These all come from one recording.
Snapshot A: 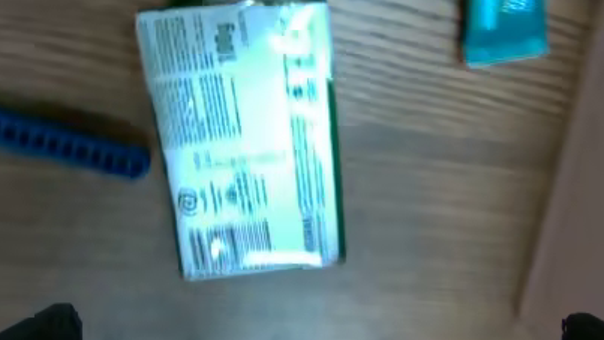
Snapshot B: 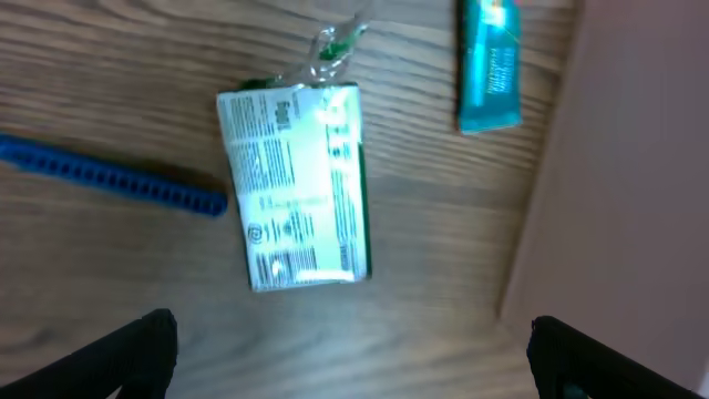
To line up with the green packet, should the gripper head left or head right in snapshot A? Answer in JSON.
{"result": "right"}

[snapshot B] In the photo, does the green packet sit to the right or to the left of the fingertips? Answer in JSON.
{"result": "right"}

